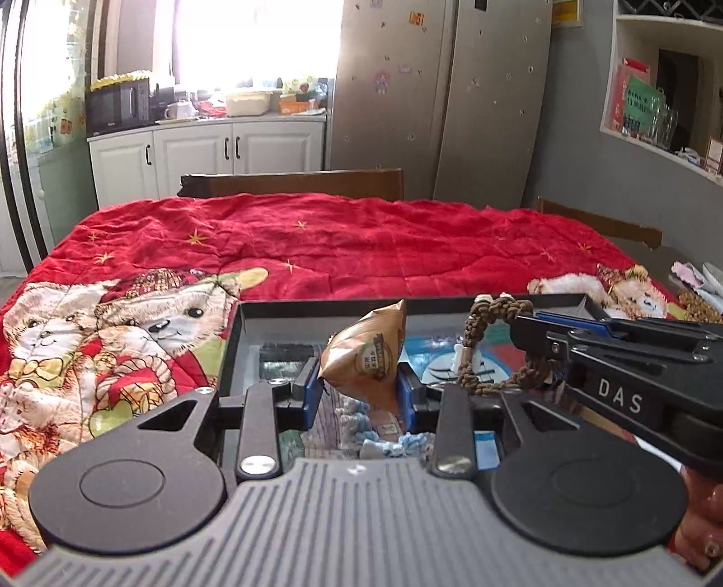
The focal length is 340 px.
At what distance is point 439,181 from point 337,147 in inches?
17.66

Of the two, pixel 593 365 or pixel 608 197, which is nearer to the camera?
pixel 593 365

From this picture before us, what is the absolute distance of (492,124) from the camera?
48.39 inches

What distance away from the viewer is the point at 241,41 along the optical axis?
1542 mm

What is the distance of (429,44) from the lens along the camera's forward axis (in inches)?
40.33

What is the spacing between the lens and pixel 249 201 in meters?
0.471

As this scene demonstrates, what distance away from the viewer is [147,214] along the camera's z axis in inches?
16.61

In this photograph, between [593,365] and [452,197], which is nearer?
[593,365]

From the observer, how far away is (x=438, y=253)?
0.397 meters

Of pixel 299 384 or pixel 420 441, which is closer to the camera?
pixel 299 384

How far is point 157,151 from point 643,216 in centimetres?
214.7

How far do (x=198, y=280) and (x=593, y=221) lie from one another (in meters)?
0.847

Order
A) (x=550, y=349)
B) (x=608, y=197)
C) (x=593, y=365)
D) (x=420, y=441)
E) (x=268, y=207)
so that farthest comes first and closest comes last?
1. (x=608, y=197)
2. (x=268, y=207)
3. (x=420, y=441)
4. (x=550, y=349)
5. (x=593, y=365)

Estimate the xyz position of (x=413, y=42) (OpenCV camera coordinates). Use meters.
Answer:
(0.210, -0.931, 1.019)

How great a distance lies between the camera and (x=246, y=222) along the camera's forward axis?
42.1 centimetres

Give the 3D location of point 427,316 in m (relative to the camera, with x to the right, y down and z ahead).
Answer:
(0.053, 0.023, 0.255)

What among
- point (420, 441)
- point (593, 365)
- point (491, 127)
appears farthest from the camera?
point (491, 127)

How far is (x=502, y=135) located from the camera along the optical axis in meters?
1.257

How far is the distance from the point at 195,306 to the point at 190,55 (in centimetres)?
213.4

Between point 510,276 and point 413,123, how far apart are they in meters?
1.051

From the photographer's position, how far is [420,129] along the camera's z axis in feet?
4.012

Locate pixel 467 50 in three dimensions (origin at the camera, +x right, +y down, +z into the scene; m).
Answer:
(0.434, -0.942, 1.043)

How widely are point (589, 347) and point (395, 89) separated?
1286 mm
